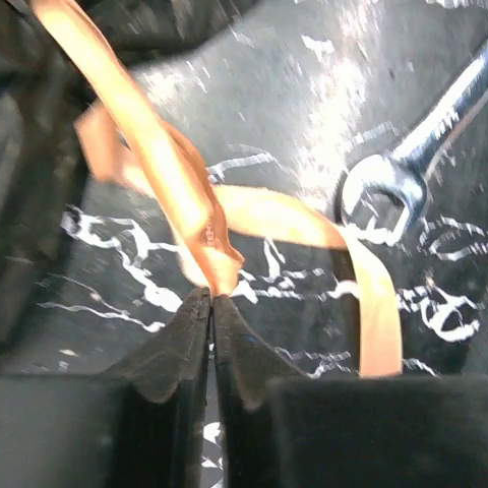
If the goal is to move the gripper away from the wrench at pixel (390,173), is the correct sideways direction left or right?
left
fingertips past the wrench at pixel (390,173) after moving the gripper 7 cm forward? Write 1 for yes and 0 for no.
0
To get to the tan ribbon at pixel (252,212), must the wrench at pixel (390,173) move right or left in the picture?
left
